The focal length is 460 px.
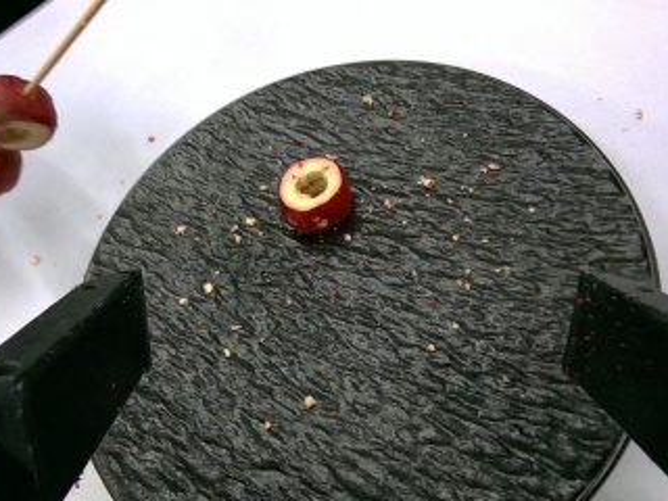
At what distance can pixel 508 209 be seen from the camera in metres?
0.168

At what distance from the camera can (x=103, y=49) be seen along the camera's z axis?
333 millimetres

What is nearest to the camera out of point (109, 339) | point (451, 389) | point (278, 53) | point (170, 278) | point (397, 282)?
point (109, 339)

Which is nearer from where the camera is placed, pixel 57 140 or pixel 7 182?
pixel 7 182

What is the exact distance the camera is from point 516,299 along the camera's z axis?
15.2 cm

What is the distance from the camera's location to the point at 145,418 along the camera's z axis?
0.158 metres

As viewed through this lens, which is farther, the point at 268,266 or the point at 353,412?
the point at 268,266

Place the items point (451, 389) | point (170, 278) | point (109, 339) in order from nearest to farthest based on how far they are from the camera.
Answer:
point (109, 339), point (451, 389), point (170, 278)

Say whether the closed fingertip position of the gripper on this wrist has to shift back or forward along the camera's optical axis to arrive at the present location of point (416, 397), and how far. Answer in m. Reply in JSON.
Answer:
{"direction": "forward", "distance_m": 0.033}

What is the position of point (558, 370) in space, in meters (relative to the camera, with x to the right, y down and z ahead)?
(0.065, 0.035, 0.135)

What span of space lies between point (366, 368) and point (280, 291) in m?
0.047

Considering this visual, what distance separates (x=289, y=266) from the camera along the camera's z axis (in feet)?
0.607

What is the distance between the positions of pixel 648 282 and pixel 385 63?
0.459 ft

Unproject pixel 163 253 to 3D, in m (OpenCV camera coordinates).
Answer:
(-0.075, 0.001, 0.197)

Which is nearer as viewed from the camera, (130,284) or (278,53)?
(130,284)

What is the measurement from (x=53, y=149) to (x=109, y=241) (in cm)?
13.3

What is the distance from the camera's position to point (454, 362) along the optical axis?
0.488ft

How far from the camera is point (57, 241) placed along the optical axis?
240 mm

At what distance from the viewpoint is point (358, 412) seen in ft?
0.485

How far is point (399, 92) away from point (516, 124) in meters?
0.054

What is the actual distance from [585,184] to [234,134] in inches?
5.94

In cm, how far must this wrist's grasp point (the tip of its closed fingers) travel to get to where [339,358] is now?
5.7

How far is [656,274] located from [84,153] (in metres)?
0.293

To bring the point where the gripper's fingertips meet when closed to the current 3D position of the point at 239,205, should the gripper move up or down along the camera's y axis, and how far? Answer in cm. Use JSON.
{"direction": "up", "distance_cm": 2.7}

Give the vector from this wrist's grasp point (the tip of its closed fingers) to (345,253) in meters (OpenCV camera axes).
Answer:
(0.001, -0.005, 0.069)

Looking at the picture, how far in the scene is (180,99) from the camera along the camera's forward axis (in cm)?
27.6

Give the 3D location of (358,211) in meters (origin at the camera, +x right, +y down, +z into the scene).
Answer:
(0.010, -0.016, 0.189)
